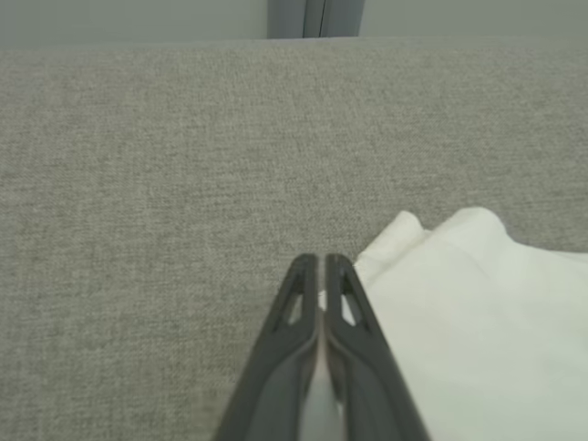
From the look of it, the surface at 578,406 is 11.1 cm from the camera.
Measured from the camera, the farther of the surface at 439,14 and the surface at 39,321 is the surface at 439,14.
Along the camera's viewing axis, the surface at 423,158 is 16.0 cm out.
